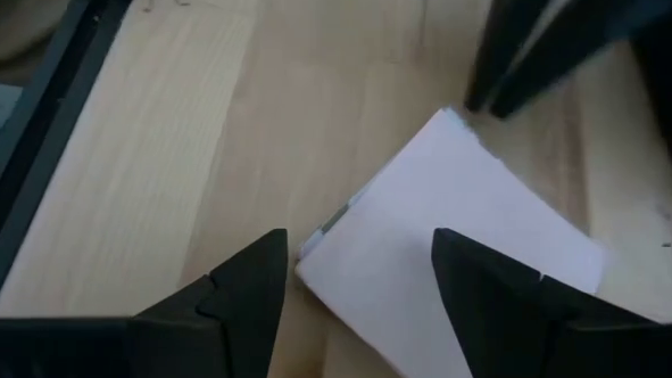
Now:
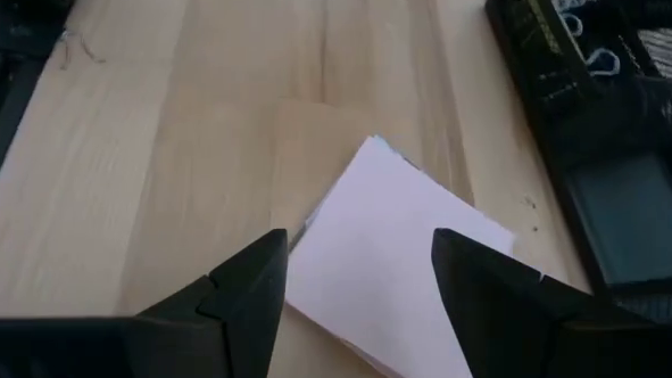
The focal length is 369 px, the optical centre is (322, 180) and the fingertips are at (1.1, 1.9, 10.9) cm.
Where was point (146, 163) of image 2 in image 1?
[222, 120]
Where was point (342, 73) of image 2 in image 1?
[441, 37]
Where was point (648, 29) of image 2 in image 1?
out of view
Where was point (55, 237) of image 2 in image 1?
[126, 192]
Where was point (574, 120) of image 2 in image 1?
out of view
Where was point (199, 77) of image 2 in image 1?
[286, 30]
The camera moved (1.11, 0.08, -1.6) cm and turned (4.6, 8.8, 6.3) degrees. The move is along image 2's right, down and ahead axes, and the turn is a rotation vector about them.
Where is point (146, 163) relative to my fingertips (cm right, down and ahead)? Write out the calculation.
In image 1: (222, 120)
Lens distortion: small
With the camera's turn undone = (222, 120) rotated by (-4.6, -8.8, -6.3) degrees = (155, 163)
Disparity in x = 155 − 146 = 9 px, too small to triangulate
Depth ≈ 13.4 cm
Right of the camera = (x − centre x) × depth / focal length = (146 − 322) × 13.4 / 369 = -6.4 cm
Down from the camera = (y − centre y) × depth / focal length = (163 − 180) × 13.4 / 369 = -0.6 cm
From the fingertips = (right, down, depth) − fingertips = (-6.4, -0.6, 13.4) − (1.1, 1.9, 10.9) = (-7.5, -2.5, 2.5) cm
Between the fingers? no
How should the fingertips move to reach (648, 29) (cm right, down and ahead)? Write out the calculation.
In image 1: out of view, so can't triangulate
Depth ≈ 21.3 cm
Right of the camera ≈ 19.1 cm
Down from the camera ≈ -8.8 cm
From the fingertips = (right, down, depth) − fingertips = (19.1, -8.8, 21.3) − (1.1, 1.9, 10.9) = (18.0, -10.7, 10.4) cm
Between the fingers? no
